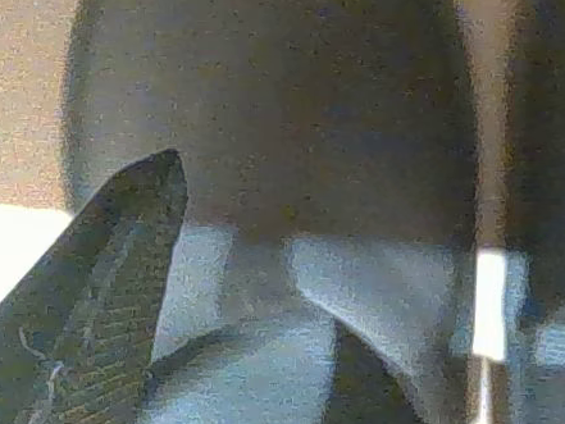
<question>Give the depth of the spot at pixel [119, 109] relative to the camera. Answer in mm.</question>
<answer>approximately 228 millimeters</answer>
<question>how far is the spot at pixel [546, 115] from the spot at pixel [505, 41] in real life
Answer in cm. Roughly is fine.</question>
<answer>approximately 3 centimeters</answer>
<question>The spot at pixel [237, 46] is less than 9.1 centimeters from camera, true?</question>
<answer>nope</answer>
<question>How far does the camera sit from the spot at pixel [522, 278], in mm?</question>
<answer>approximately 224 millimeters</answer>
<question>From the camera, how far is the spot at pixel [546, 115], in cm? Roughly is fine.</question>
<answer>approximately 22 centimeters</answer>
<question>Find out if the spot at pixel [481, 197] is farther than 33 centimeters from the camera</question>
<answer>nope</answer>
